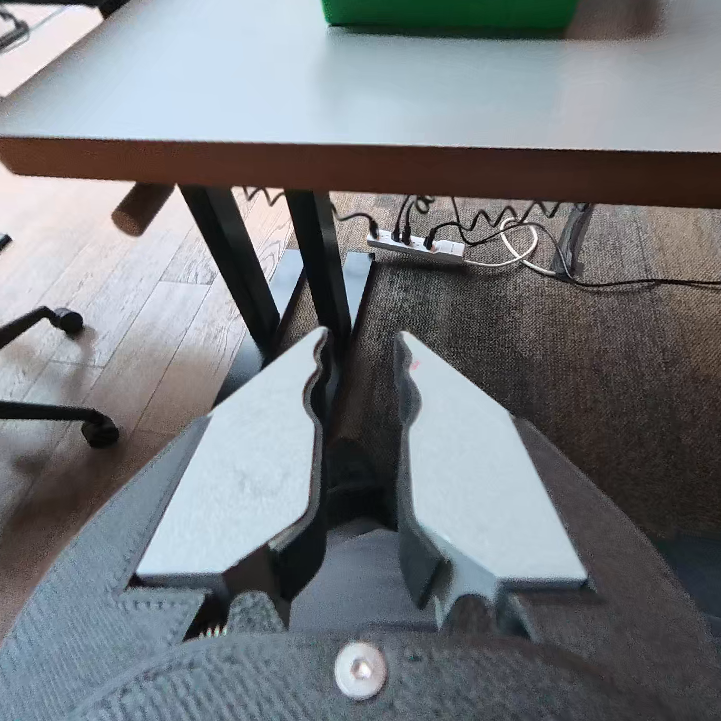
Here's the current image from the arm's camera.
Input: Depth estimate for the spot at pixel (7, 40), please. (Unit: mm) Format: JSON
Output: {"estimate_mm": 2475}
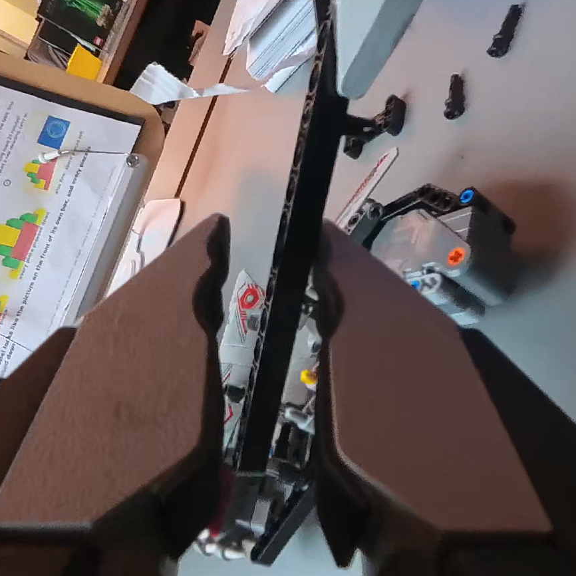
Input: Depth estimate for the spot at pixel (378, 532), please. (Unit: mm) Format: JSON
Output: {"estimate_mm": 70}
